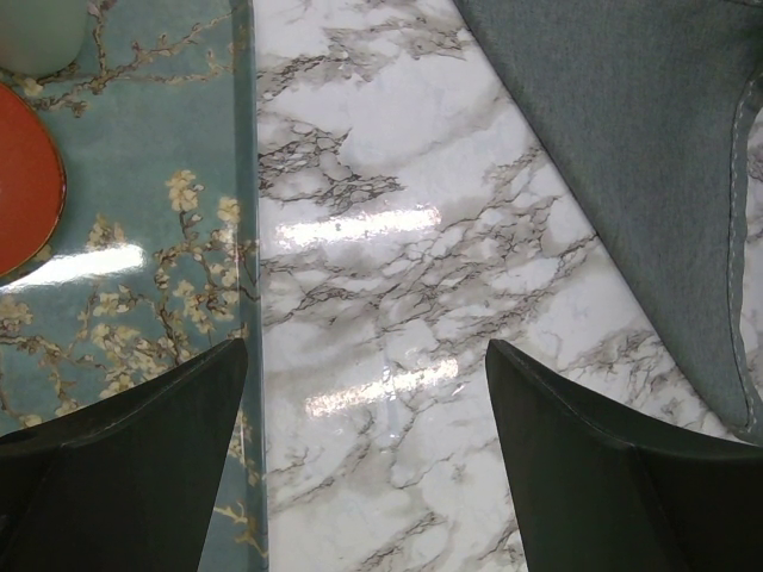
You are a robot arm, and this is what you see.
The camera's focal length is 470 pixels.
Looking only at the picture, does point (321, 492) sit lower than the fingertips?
yes

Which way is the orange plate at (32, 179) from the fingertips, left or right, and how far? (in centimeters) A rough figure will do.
18 to the left

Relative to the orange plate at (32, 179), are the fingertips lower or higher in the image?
lower

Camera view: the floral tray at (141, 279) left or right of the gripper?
left

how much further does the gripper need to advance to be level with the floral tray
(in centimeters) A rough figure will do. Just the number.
10

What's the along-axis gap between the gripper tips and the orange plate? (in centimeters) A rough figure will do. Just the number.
12

